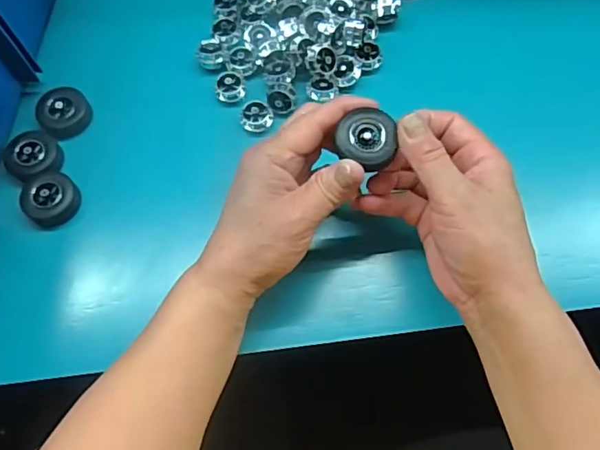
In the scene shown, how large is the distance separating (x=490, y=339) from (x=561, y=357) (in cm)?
3.9

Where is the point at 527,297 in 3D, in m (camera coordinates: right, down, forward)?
(0.122, 0.039, 0.283)

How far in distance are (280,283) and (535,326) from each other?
0.172 metres

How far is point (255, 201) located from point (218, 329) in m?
0.077

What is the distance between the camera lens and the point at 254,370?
0.527m

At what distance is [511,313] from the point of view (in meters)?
0.284

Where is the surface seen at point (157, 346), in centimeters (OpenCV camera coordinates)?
(-7.9, 6.8, 31.5)

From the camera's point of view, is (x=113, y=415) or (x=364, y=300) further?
(x=364, y=300)

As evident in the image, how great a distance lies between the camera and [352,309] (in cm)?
37.1

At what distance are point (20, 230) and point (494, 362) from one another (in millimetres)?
356

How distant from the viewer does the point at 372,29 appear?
0.450 meters

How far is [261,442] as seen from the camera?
0.515 meters

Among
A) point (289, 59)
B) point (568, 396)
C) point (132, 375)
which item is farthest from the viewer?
point (289, 59)

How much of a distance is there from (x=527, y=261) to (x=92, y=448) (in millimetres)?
252

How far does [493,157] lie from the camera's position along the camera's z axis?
1.031 feet

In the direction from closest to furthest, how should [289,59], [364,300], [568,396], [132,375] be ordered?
[568,396], [132,375], [364,300], [289,59]

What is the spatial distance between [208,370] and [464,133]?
0.683ft

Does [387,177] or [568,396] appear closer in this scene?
[568,396]

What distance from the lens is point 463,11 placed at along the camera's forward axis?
1.588 feet

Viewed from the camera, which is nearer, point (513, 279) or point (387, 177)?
point (513, 279)

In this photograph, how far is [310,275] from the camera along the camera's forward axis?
386 millimetres

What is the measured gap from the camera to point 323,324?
368 mm

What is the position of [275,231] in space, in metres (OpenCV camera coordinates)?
(-0.013, 0.003, 0.310)
